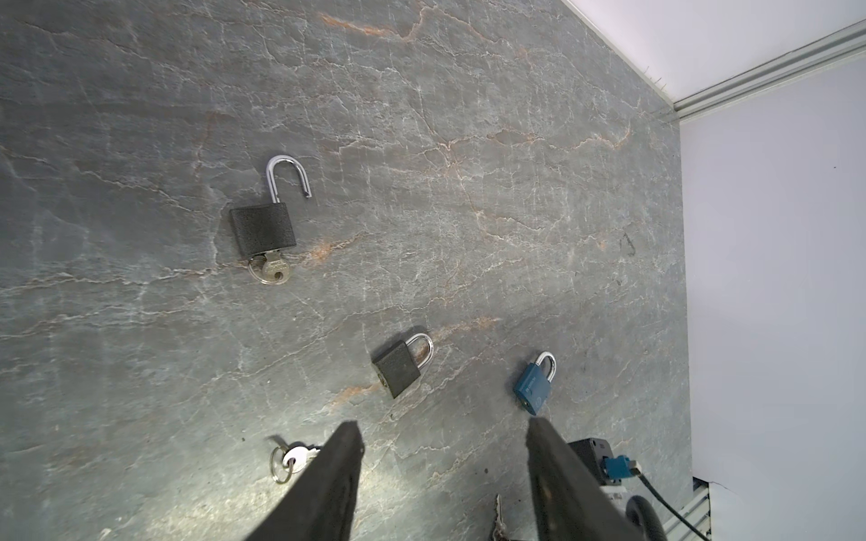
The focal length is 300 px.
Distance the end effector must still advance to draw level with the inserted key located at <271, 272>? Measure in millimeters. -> 116 millimeters.
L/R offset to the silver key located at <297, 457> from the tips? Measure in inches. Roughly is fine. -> Left 4 inches.
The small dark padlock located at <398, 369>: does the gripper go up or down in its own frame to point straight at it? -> Down.
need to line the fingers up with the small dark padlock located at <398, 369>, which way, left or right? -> Left.
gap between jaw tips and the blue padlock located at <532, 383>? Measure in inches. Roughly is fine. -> 10 inches.
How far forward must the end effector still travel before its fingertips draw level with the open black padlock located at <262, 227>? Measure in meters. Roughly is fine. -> 0.12 meters.
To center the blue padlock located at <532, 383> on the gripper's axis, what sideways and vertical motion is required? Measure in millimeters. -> Right 100 millimeters; down 155 millimeters.
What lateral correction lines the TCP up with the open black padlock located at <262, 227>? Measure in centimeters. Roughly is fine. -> Left 11 centimeters.
